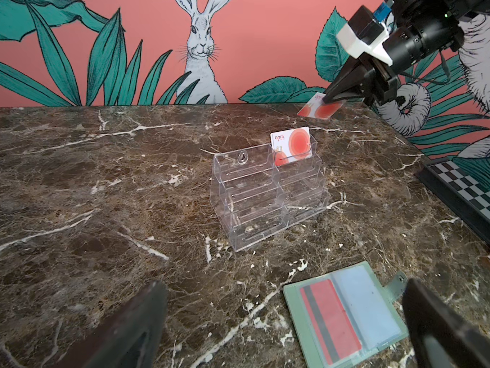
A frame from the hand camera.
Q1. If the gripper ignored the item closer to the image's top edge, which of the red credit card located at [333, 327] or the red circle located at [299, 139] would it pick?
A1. the red credit card

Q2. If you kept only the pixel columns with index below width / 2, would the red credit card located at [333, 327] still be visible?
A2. no

